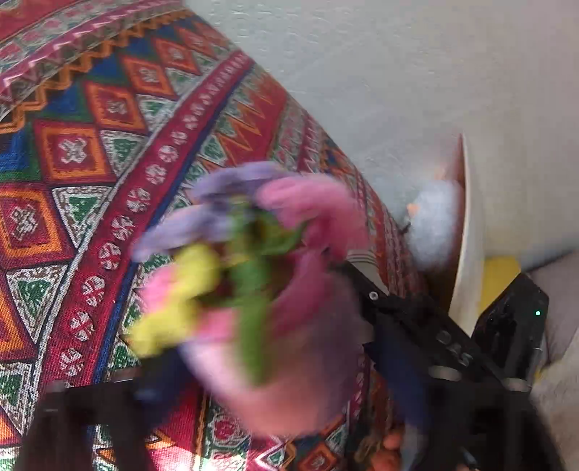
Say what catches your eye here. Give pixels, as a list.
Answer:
- patterned tablecloth [91,152]
- pale blue fluffy toy [434,221]
- cream board [470,236]

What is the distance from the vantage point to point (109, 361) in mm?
68

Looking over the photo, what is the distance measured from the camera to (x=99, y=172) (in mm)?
86

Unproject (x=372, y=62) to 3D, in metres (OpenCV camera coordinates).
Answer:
(0.136, -0.289, 0.256)

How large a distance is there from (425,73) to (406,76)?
0.122 ft

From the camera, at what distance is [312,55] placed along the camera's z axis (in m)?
0.262

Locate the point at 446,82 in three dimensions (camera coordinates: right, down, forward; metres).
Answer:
(0.279, -0.282, 0.246)

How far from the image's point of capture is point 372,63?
0.847 feet

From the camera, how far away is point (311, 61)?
27.3 cm

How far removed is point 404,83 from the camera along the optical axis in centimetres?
27.4

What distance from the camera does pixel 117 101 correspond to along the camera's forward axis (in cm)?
9.6

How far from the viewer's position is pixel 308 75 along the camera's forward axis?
0.294m

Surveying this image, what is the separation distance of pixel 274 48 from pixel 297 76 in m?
0.063
